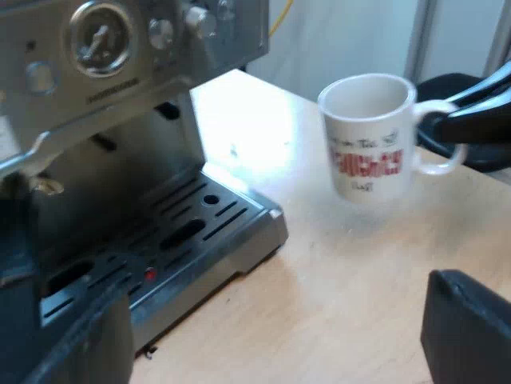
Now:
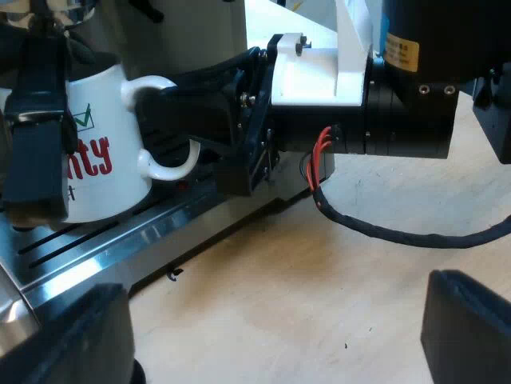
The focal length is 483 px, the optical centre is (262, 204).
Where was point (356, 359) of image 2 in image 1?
out of view
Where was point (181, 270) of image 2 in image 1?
[156, 347]
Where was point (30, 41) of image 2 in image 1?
[4, 201]
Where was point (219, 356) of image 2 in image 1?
out of view
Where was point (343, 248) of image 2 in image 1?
[300, 310]
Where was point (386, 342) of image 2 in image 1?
out of view
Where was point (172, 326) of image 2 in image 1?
out of view
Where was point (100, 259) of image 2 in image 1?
hidden
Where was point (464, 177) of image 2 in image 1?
[407, 227]
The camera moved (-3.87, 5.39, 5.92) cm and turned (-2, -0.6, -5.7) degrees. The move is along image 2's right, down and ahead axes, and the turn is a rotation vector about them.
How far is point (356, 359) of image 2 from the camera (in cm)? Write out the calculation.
In image 1: out of view, so can't triangulate
Depth ≈ 35.2 cm
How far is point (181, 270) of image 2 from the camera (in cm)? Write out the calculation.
In image 1: (156, 347)
Lens distortion: small
Corrected for the turn = (156, 347) rotated by (2, 0.6, 5.7) degrees = (150, 318)
Disparity in y = 318 - 270 = 48 px
Pixels from centre = 318 - 204 = 114 px
Depth = (focal length × move down - pixels from centre × move ahead) / disparity = (483 × 5.39 - 114 × 5.92) / 48 = (2603.37 - 674.88) / 48 = 1928.49 / 48 = 40.2 cm
